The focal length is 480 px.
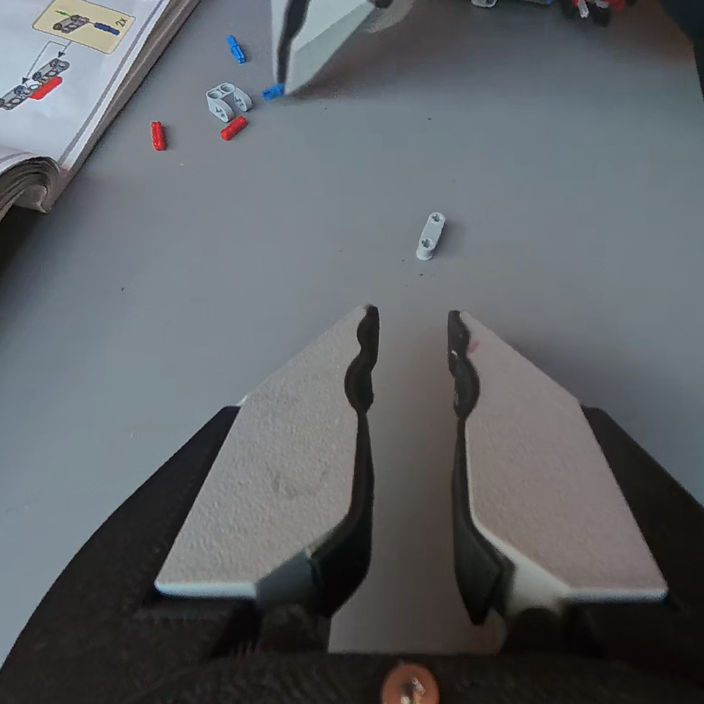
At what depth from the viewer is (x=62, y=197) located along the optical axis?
0.221 metres

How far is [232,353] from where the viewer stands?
19.0 centimetres

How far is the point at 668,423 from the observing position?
18.1 cm

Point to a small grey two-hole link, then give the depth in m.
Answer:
[430,235], 0.212 m

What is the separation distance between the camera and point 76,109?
0.781 feet

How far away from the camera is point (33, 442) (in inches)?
6.76

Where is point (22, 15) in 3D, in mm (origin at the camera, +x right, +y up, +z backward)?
(-153, 161, -259)

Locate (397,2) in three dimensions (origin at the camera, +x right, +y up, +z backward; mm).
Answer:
(25, 169, -234)

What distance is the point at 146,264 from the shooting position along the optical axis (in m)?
0.207

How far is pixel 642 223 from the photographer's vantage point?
23.3 centimetres

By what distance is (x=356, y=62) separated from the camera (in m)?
0.278
